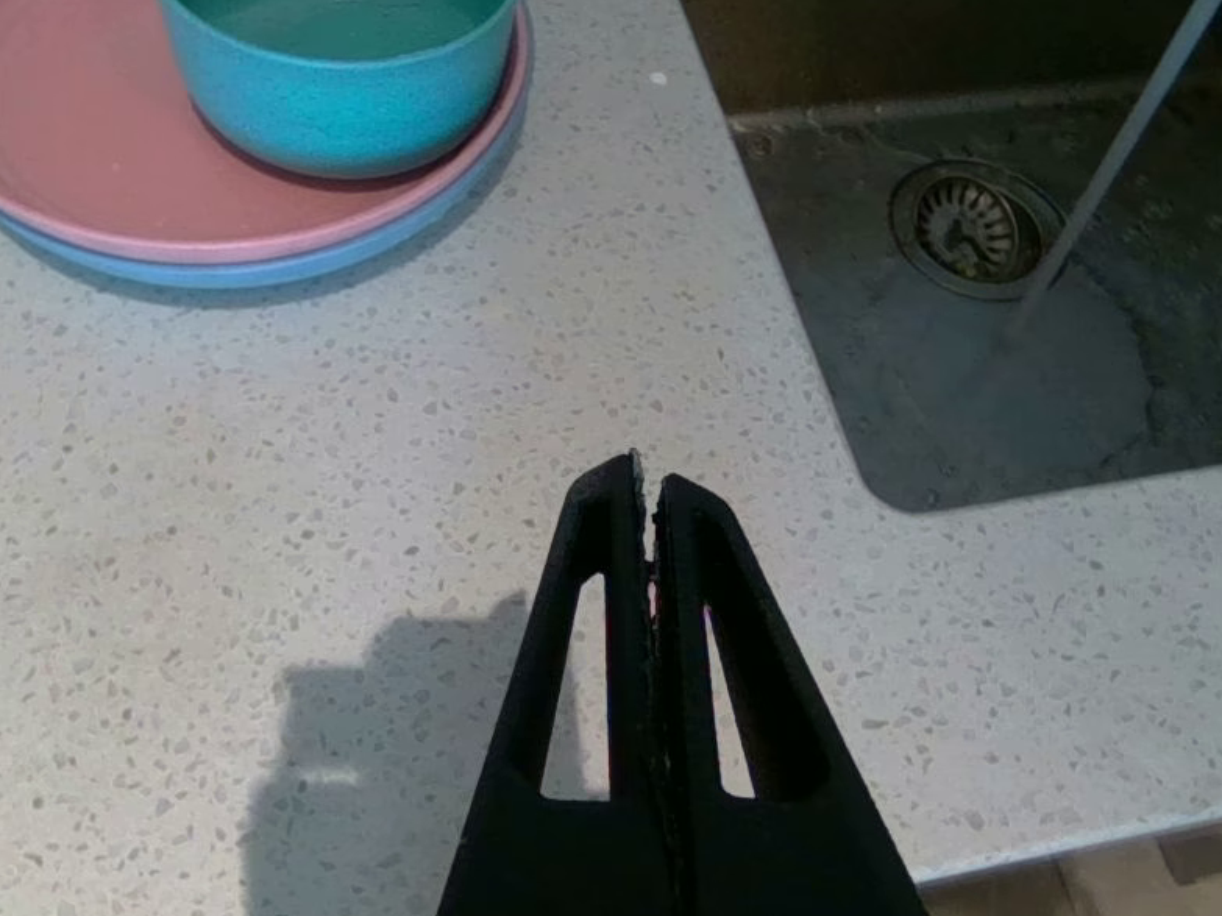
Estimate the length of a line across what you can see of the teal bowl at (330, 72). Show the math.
Real size ~ 9.6 cm
Endpoints: (181, 72), (503, 72)
Size in pixels = 503 - 181 = 322 px
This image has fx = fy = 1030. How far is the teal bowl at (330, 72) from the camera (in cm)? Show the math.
Depth = focal length * real size / size in pixels = 1030 * 9.6 / 322 = 30.7 cm
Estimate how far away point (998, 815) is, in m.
0.280
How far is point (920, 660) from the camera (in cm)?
30.0
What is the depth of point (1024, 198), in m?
0.692
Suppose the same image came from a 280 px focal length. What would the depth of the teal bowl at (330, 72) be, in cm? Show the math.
Depth = focal length * real size / size in pixels = 280 * 9.6 / 322 = 8.3 cm
